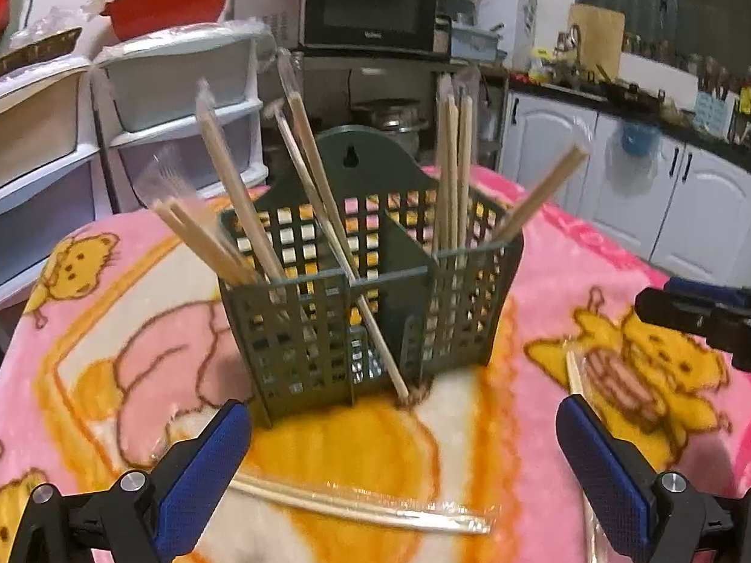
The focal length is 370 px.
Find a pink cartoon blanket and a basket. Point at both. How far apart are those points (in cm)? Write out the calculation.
Pink cartoon blanket: pixel (121, 358), depth ~ 25.7 cm
Basket: pixel (300, 331), depth ~ 19.6 cm
Difference across the image ~ 19.1 cm
Depth difference = 25.7 - 19.6 = 6.1 cm
Distance = sqrt(difference across the image**2 + depth difference**2) = sqrt(19.1**2 + 6.1**2) = 20.1 cm
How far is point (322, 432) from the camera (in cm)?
22.7
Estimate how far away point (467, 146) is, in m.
0.247
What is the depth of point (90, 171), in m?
0.480
